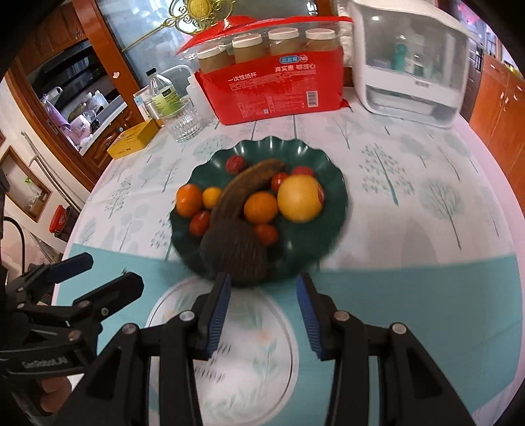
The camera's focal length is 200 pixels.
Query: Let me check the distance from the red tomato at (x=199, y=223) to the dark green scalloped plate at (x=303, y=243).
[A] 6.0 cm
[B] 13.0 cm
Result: B
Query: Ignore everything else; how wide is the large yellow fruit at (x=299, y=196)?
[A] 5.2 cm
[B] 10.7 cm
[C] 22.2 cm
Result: A
